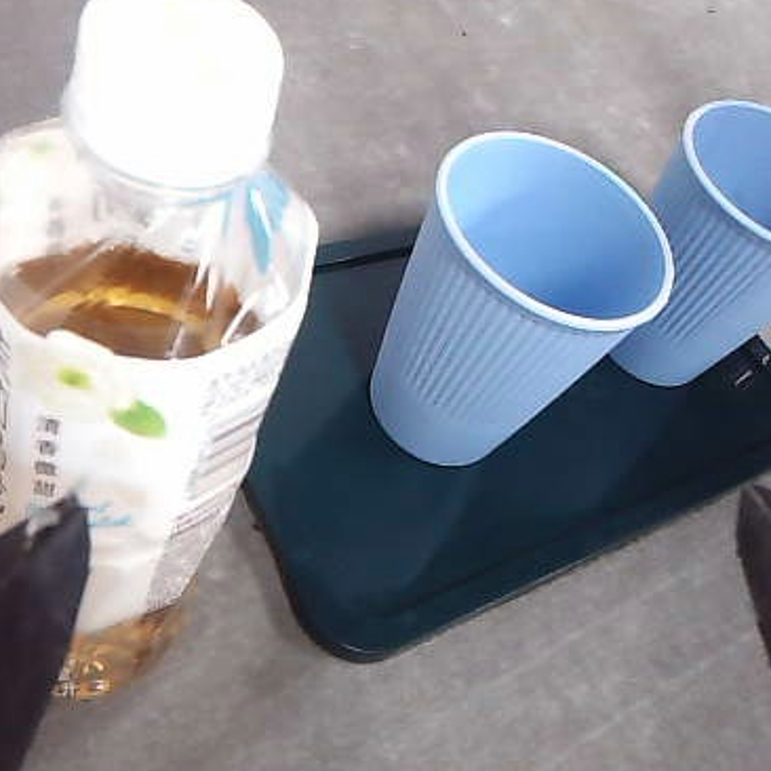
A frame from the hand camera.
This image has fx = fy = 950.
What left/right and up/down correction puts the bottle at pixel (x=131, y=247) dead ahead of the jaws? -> Left 1.9 inches; up 0.8 inches.
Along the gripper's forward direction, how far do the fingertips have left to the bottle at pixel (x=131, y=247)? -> 1.9 inches.
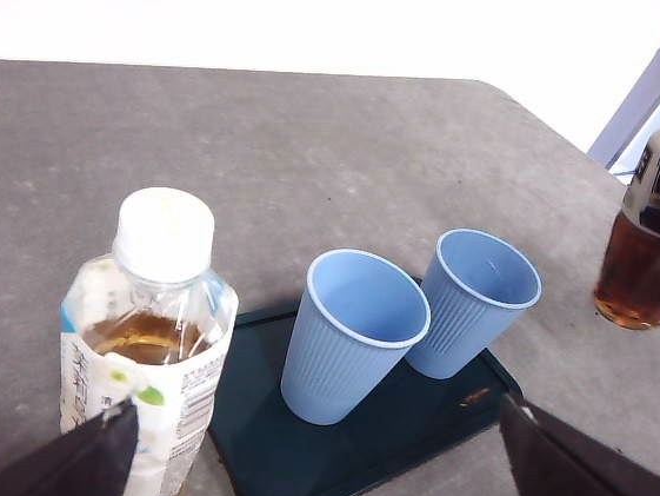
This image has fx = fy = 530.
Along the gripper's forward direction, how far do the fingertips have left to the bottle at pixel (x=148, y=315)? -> 2.6 inches.
